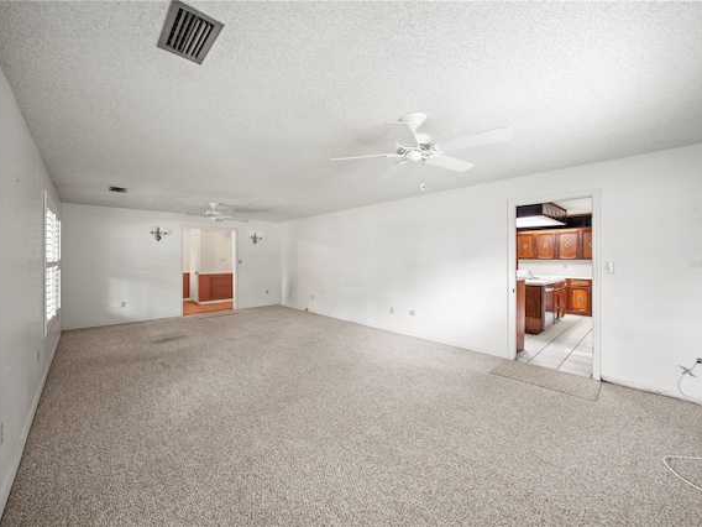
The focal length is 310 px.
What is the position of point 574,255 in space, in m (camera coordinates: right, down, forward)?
(5.18, -0.19, 7.47)

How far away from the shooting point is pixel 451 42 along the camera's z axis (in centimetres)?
159

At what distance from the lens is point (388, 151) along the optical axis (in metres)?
3.02

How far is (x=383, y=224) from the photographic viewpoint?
5.81 meters

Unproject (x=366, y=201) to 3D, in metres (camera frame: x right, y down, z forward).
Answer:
(0.27, -1.14, 5.64)

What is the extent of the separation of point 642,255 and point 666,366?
1109 millimetres

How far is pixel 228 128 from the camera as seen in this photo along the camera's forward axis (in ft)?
8.22

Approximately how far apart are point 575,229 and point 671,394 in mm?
5175

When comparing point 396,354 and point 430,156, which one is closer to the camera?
point 430,156

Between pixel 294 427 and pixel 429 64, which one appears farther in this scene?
pixel 294 427

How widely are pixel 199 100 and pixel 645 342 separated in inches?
182

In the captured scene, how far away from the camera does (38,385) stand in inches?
108

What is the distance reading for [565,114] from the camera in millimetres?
2387

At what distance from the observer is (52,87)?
1880 mm

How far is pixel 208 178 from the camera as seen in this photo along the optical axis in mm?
3964

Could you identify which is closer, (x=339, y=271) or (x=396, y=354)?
(x=396, y=354)

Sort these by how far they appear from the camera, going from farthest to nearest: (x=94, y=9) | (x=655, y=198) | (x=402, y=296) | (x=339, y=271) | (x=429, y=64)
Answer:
1. (x=339, y=271)
2. (x=402, y=296)
3. (x=655, y=198)
4. (x=429, y=64)
5. (x=94, y=9)

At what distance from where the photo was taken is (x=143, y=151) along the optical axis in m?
2.98

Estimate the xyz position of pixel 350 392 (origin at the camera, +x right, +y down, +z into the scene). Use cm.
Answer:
(-1, 127, 306)

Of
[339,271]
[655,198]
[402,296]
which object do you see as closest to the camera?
[655,198]

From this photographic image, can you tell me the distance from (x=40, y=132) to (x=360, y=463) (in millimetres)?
3666

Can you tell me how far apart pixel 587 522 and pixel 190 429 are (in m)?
2.51

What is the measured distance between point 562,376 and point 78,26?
193 inches
